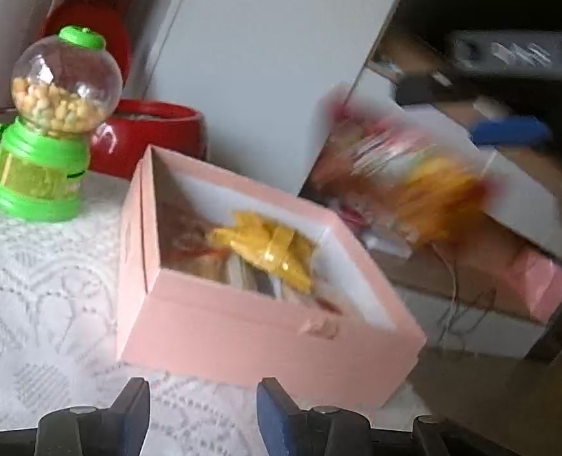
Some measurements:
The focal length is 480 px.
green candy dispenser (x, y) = <53, 131>
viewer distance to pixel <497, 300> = 1.893 m
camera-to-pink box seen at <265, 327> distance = 0.269 m
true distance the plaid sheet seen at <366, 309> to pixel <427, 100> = not in the image
